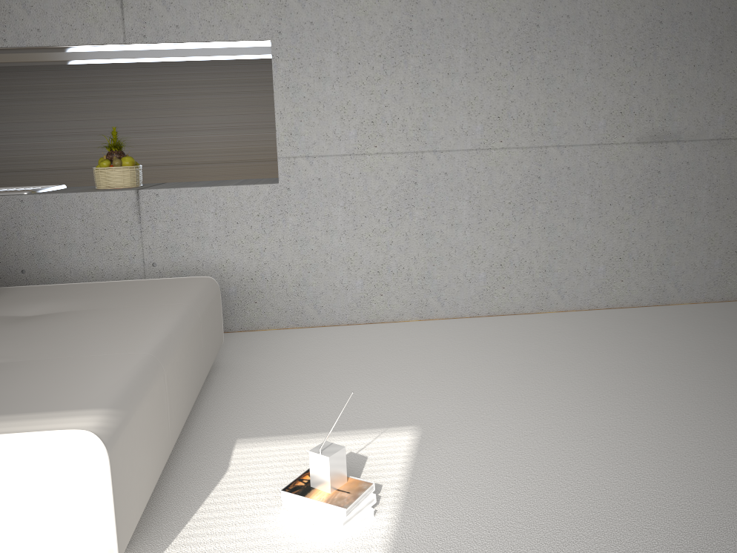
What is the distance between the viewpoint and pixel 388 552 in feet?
6.88

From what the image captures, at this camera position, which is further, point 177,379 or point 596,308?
point 596,308

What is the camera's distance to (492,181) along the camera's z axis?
4535mm

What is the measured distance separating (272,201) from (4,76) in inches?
218

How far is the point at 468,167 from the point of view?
177 inches

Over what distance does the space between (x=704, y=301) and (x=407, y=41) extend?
2.87 metres

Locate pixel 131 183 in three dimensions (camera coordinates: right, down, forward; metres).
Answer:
(-1.69, -0.66, 4.63)

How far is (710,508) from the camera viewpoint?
226 cm

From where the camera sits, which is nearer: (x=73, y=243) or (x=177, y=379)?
(x=177, y=379)

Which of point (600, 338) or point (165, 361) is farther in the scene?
point (600, 338)

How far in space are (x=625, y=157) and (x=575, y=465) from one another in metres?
2.74

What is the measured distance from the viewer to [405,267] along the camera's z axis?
461 cm

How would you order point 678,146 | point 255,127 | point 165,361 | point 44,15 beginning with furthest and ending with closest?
point 255,127 > point 678,146 > point 44,15 > point 165,361

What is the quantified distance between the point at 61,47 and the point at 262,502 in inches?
130

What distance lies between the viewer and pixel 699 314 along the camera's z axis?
4529mm

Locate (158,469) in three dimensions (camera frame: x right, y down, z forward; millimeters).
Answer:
(-735, 672, 2357)

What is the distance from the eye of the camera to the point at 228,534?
7.31ft

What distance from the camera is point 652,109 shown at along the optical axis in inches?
178

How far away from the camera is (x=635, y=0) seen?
14.3 feet

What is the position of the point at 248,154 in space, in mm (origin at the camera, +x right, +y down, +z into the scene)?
(-1541, -1568, 8340)

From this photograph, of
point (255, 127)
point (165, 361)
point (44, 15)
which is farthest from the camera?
point (255, 127)

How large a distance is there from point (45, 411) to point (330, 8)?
126 inches

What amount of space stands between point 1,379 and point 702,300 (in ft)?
14.8
